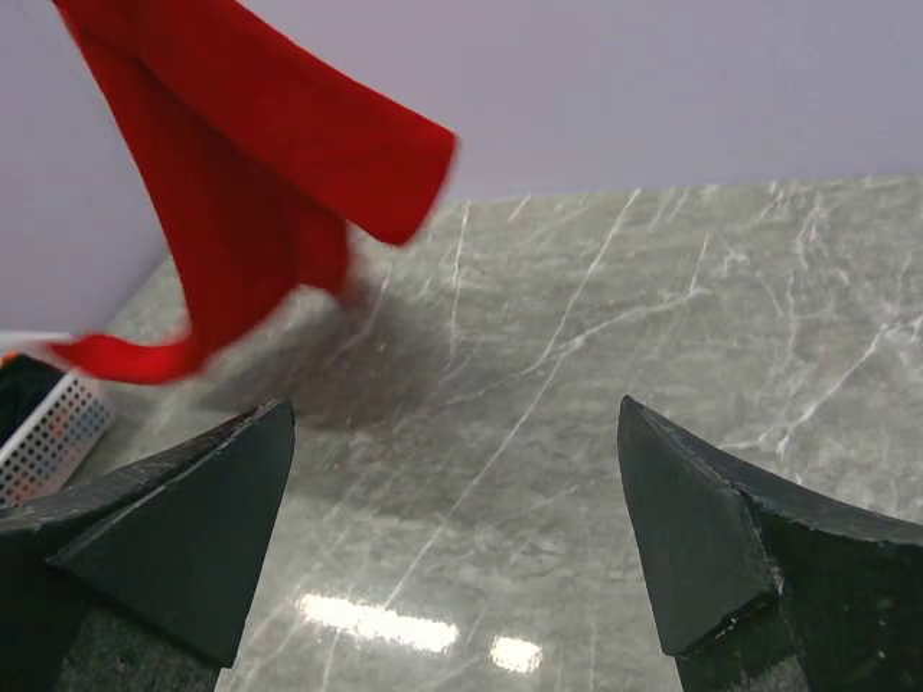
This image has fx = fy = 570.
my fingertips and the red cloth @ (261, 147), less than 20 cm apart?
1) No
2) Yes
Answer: 1
